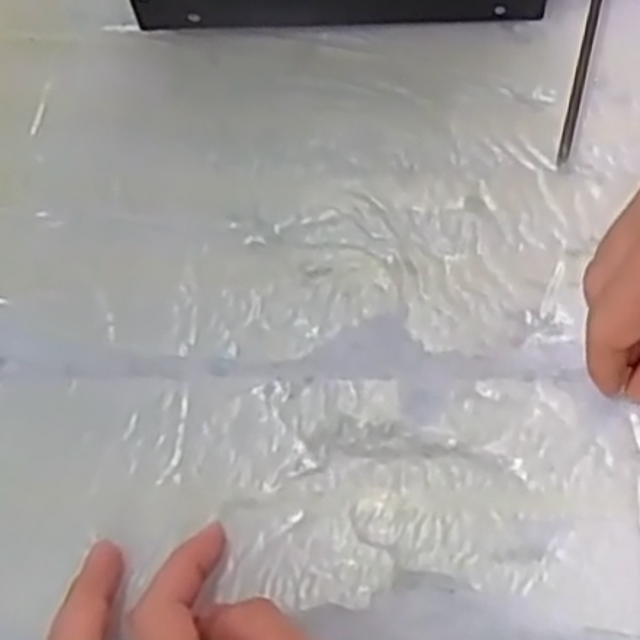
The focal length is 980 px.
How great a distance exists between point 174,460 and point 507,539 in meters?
0.124

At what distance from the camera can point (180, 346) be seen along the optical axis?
0.394 metres

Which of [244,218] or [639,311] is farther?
[244,218]

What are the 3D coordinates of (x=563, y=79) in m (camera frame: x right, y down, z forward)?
(0.107, -0.106, 0.417)

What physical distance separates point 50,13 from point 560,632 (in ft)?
1.110

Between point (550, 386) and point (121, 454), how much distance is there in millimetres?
161

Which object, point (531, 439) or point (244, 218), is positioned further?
point (244, 218)

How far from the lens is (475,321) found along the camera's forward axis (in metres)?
0.386

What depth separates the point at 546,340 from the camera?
1.245ft

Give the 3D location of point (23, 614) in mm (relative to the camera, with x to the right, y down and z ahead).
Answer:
(-97, 97, 363)

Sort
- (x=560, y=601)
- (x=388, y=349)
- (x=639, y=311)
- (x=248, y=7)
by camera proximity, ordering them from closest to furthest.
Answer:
1. (x=639, y=311)
2. (x=560, y=601)
3. (x=388, y=349)
4. (x=248, y=7)

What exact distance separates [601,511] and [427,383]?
0.080 metres

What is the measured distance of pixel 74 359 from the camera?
1.301ft

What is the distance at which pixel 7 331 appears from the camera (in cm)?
40.4

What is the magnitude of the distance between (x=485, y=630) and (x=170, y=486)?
0.123 metres

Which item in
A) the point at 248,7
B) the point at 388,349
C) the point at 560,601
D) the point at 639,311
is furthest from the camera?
the point at 248,7

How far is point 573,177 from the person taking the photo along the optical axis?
0.403m

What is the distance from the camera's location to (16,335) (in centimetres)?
40.2

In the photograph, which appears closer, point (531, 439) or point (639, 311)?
point (639, 311)

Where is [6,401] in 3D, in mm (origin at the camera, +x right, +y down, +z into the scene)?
(-114, 29, 393)

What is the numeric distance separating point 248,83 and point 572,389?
19.3 centimetres

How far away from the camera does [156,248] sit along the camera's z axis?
0.410 m

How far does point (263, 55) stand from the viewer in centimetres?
43.9
